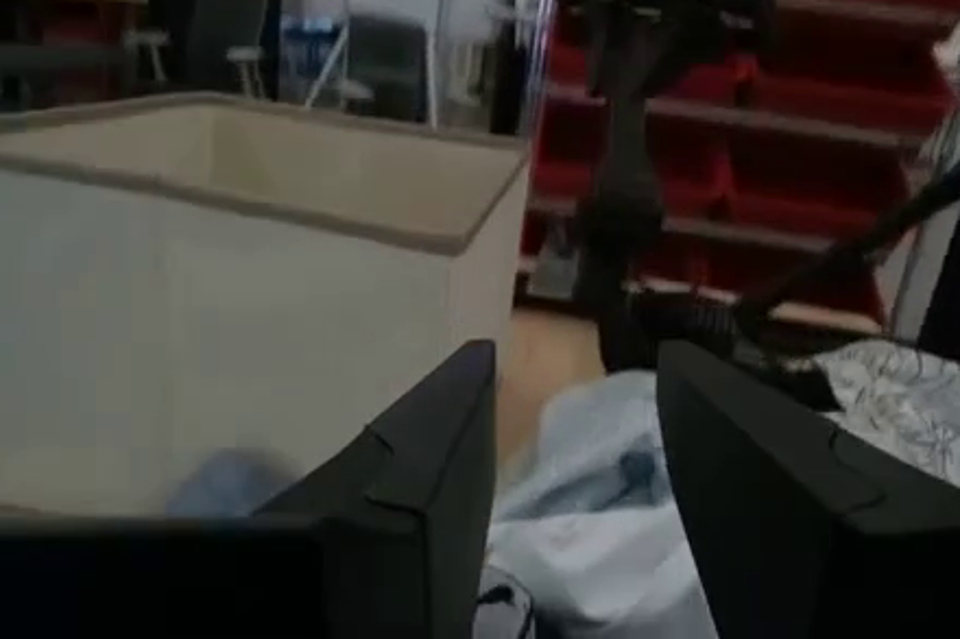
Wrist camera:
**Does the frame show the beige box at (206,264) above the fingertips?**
yes

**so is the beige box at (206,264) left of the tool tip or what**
yes

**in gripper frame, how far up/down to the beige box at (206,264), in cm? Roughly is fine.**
down: 6 centimetres

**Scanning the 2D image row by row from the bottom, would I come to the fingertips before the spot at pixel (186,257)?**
yes

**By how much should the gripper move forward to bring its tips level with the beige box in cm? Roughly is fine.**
20 centimetres

